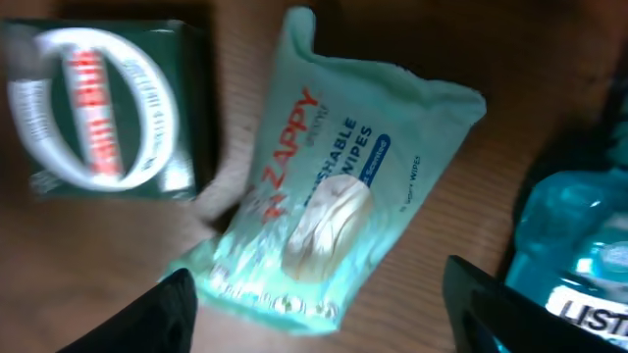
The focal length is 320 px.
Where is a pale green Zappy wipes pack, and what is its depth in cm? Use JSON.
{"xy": [334, 186], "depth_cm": 10.6}
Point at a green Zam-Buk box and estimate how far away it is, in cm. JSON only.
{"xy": [98, 108], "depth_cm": 10.6}
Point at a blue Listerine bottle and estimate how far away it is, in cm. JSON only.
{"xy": [579, 255], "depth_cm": 11.2}
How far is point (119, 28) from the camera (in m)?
0.10
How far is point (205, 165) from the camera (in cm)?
12.5
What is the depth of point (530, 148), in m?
0.13
